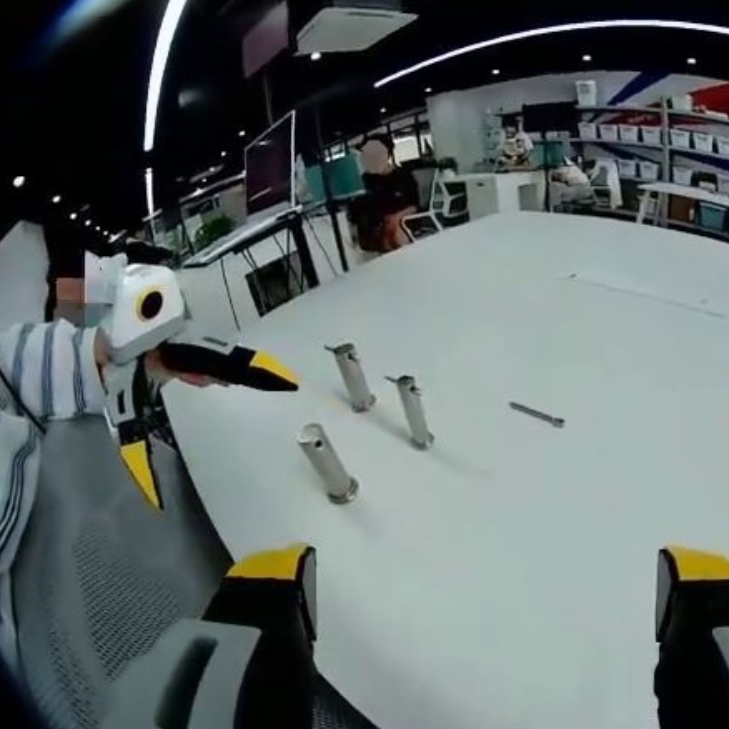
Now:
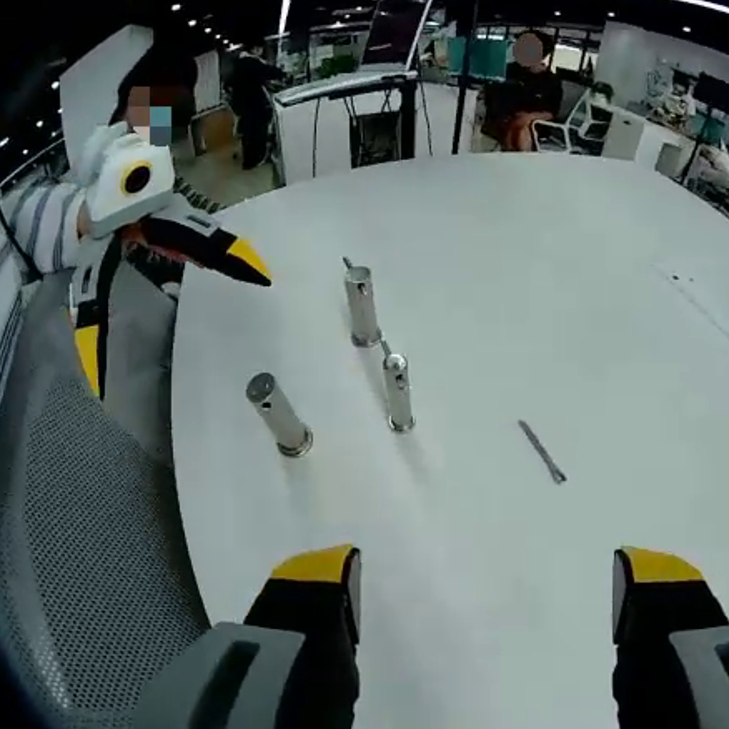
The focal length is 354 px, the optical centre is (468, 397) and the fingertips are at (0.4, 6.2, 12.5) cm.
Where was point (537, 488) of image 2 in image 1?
[548, 442]
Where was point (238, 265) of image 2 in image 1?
[263, 375]
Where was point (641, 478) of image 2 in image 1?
[620, 401]
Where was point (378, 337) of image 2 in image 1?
[373, 400]
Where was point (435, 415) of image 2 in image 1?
[447, 425]
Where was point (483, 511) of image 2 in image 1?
[518, 468]
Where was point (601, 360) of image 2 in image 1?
[547, 346]
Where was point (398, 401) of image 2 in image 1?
[416, 414]
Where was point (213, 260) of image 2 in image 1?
[237, 376]
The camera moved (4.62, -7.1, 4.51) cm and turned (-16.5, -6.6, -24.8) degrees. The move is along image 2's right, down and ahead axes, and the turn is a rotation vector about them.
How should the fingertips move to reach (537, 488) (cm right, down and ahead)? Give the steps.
Same point in image 1: (548, 442)
Lens distortion: small
Without the rotation = (548, 442) rotated by (16.5, 6.6, 24.8) degrees = (585, 381)
Parallax in y = 381 - 488 = -107 px
Pixels from centre = 381 - 397 = -16 px
Depth = (focal length · move down - pixels from centre · move ahead) / parallax = (354 · (-7.1) - (-16) · 4.51) / (-107) = (-2513.4 - (-72.16)) / (-107) = -2441.24 / (-107) = 22.8 cm
Right of the camera ≈ 4.6 cm
Down from the camera ≈ 6.1 cm
Offset = (right, down, depth) - fingertips = (4.6, 6.1, 22.8) - (0.4, 6.2, 12.5) = (4.2, -0.1, 10.3) cm
Would the fingertips close on that exact spot? no
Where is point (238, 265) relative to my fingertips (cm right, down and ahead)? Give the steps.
Same point in image 1: (263, 375)
Lens distortion: too large to triangulate
Depth by eye ≈ 20.8 cm
Right of the camera ≈ -17.0 cm
Down from the camera ≈ -9.8 cm
Offset = (right, down, depth) - fingertips = (-17.0, -9.8, 20.8) - (0.4, 6.2, 12.5) = (-17.4, -16.0, 8.3) cm
Would the fingertips close on that exact spot? no
